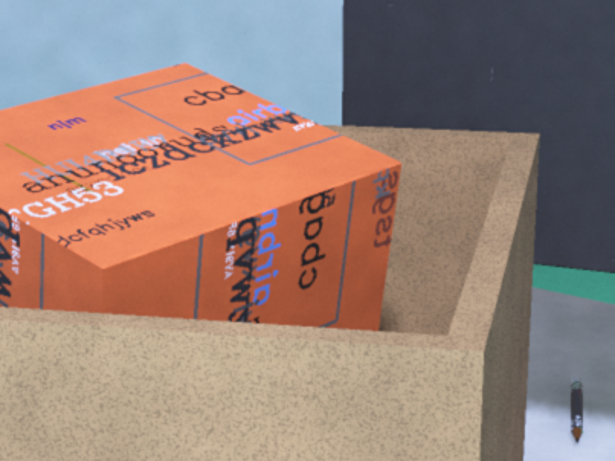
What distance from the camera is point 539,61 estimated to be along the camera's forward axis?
2.629 ft

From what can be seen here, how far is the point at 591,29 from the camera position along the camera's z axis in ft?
2.585

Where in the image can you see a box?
(145, 208)

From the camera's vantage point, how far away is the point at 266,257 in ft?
1.986

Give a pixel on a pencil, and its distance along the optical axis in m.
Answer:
(577, 408), 0.993 m

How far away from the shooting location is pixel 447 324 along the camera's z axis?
0.777 metres

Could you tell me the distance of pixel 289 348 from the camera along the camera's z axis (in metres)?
0.484

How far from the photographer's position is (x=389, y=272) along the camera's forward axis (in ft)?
2.543
